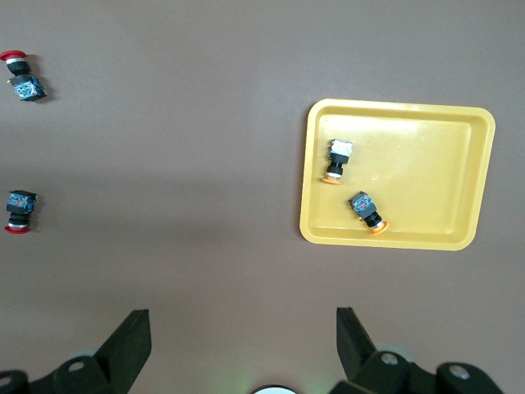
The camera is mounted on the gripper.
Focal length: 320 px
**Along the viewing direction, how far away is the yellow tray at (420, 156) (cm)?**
~59.6 centimetres.

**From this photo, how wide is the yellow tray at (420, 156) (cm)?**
~33.6 centimetres.

